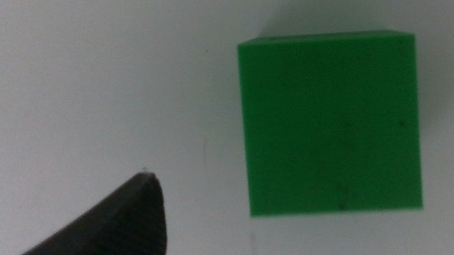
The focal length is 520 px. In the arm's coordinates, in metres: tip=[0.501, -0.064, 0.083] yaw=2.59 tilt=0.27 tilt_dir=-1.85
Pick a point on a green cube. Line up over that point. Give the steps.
Green cube: at (330, 125)
Where the gripper would land: (324, 177)
Error right in the image ≈ 0.001 m
Error up in the image ≈ 0.015 m
Image right, in the arm's axes = (cos(yaw), sin(yaw)) = (cos(2.59), sin(2.59)) = (-0.852, 0.524)
Image up, in the arm's axes = (-sin(yaw), cos(yaw)) = (-0.524, -0.852)
Move = error right · image right + error up · image up = 0.001 · (-0.852, 0.524) + 0.015 · (-0.524, -0.852) = (-0.009, -0.012) m
Goal = tip + move = (0.501, -0.064) + (-0.009, -0.012) = (0.492, -0.076) m
Distance to move = √((-0.009)² + (-0.012)²) = 0.015 m
Lined up to begin with (within 0.02 m)? 0.015 < 0.02, so yes
